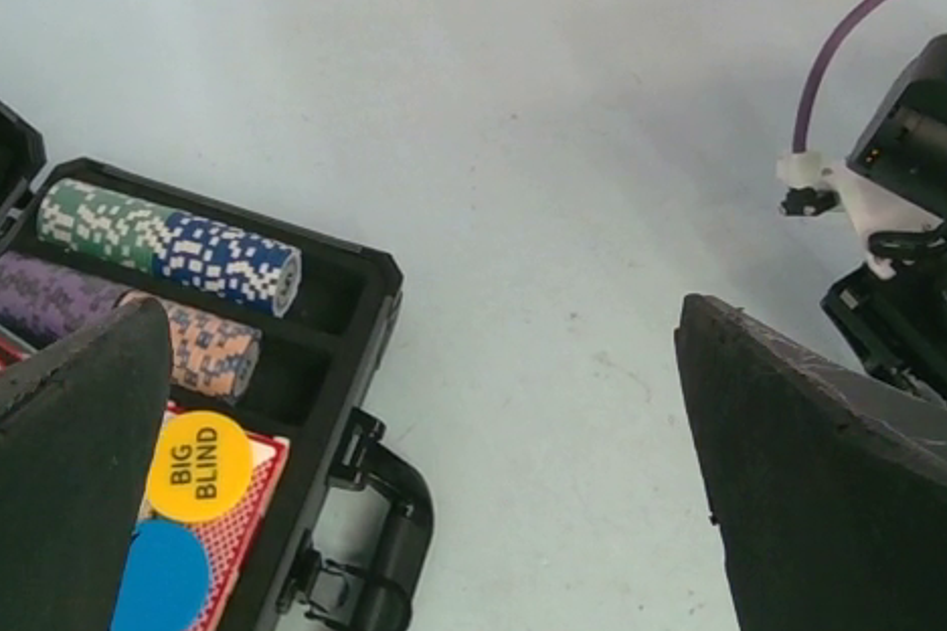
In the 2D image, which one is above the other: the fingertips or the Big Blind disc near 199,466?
the fingertips
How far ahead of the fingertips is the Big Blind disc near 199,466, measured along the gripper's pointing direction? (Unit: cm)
approximately 7.7 centimeters
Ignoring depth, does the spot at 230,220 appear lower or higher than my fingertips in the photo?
higher
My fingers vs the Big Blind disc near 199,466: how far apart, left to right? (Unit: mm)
left 102 millimeters
